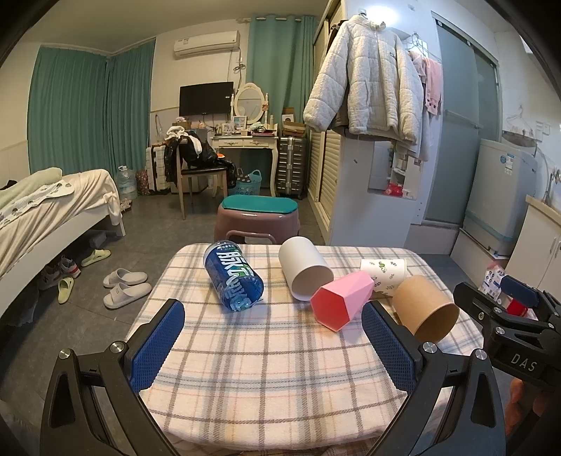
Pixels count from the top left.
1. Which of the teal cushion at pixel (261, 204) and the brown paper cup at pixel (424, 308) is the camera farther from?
the teal cushion
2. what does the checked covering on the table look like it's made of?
woven fabric
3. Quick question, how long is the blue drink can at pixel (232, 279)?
5 inches
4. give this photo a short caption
small table in a lived-in room
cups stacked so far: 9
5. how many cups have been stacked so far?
9 cups
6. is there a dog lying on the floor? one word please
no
